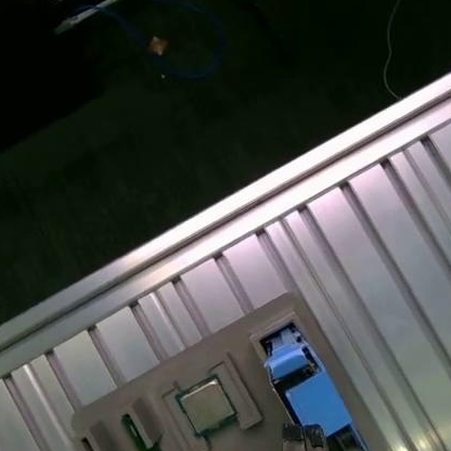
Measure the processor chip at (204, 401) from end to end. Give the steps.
True size ~ 3.7 cm
Opposite edges: (196, 386), (218, 428)
Size in pixels = sqrt((218 - 196)**2 + (428 - 386)**2) = 47 px
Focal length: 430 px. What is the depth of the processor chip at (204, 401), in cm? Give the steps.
Distance = focal length * true size / size in pixels = 430 * 3.7 / 47 = 33.9 cm
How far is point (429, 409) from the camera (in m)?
0.35
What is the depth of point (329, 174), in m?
0.36
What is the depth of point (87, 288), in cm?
34.8
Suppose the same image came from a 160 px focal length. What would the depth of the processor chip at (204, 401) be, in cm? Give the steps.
Distance = focal length * true size / size in pixels = 160 * 3.7 / 47 = 12.6 cm
